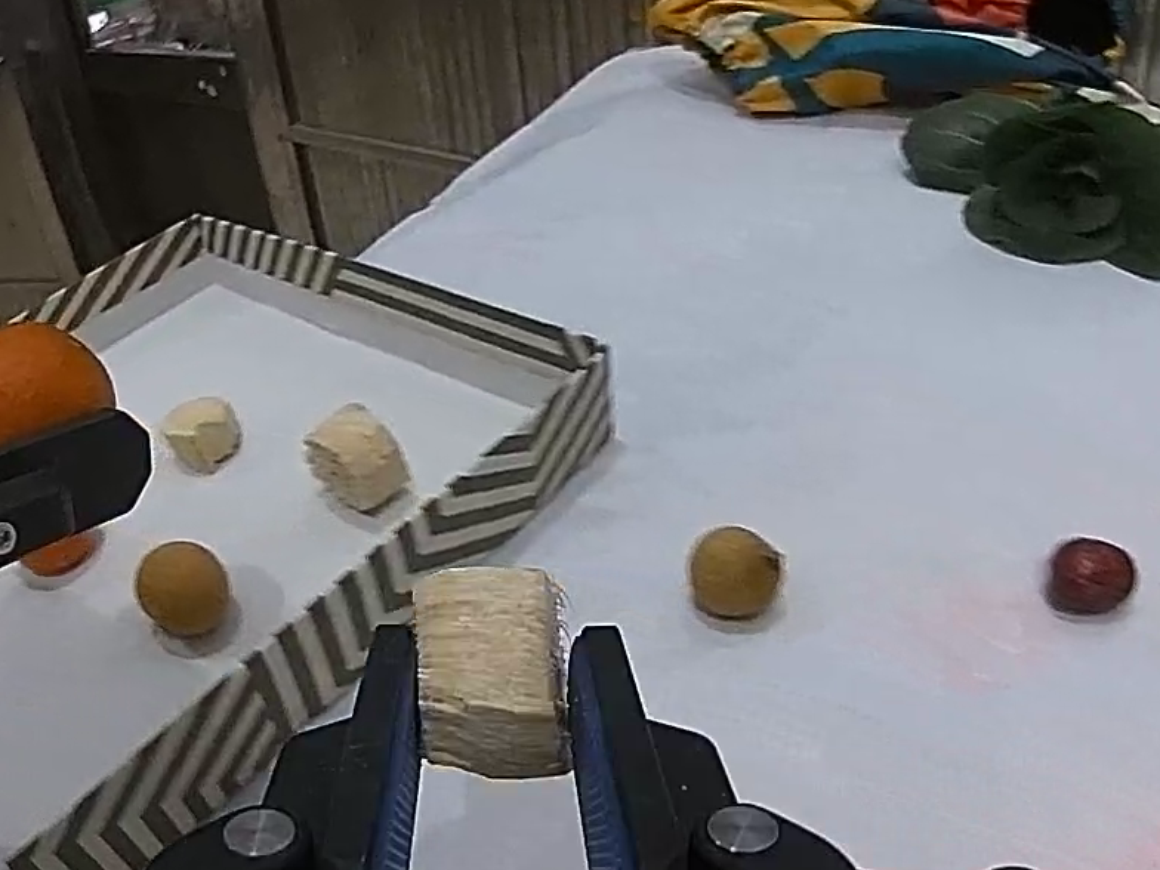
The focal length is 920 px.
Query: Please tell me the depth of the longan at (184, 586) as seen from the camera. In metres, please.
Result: approximately 0.239 m
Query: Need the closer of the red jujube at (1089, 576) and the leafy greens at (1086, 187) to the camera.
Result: the red jujube
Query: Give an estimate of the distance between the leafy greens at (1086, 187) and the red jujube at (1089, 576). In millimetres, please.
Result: approximately 253 mm
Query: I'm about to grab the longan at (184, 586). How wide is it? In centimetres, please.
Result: approximately 3.0 cm
